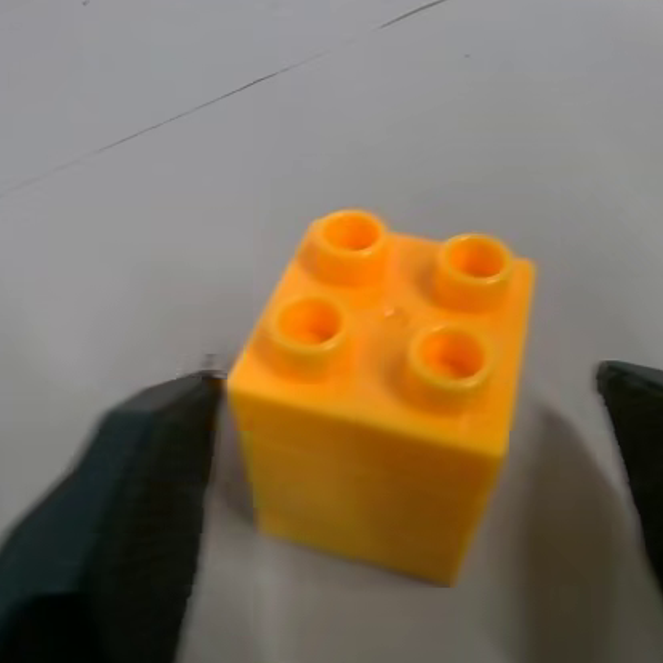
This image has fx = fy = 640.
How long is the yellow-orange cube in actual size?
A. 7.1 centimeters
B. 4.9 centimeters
B

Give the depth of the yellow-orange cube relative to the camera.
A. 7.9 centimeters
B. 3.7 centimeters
A

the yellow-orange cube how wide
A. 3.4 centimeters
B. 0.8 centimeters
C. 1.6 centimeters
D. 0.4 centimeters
A

